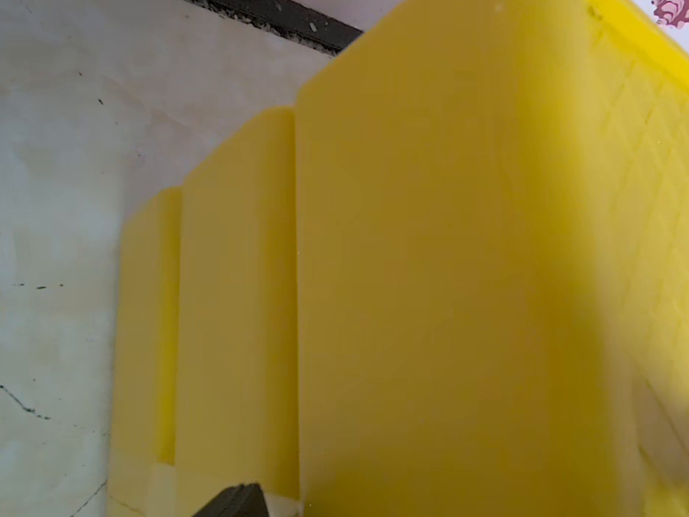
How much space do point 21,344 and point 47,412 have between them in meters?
0.026

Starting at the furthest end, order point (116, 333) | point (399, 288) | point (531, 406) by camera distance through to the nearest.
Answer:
point (116, 333) > point (399, 288) > point (531, 406)

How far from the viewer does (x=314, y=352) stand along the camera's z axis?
104 mm

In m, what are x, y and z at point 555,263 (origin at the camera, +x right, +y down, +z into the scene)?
(0.028, 0.001, 0.061)

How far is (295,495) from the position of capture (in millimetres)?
109

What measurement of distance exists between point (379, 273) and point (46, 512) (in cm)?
19.4

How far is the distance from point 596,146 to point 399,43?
4.1 cm

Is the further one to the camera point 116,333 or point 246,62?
point 246,62

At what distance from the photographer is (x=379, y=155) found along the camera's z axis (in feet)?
0.303

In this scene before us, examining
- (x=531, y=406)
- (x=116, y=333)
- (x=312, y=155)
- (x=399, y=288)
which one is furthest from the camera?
(x=116, y=333)

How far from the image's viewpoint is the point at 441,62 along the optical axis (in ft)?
0.262

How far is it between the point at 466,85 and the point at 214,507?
0.264 feet

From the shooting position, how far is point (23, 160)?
23.7 centimetres

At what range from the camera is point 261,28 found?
31.9 centimetres

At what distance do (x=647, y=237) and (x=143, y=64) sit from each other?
0.826 ft

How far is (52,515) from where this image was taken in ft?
0.739

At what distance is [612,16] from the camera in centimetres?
7.7

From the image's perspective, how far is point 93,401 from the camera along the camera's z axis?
23.7 cm

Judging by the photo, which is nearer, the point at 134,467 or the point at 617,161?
the point at 617,161

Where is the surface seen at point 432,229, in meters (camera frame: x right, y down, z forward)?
(0.015, -0.004, 0.080)

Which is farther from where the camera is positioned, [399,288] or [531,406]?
[399,288]

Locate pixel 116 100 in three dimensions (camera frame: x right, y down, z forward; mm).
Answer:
(-97, -67, 257)

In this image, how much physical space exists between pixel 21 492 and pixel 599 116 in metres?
0.236
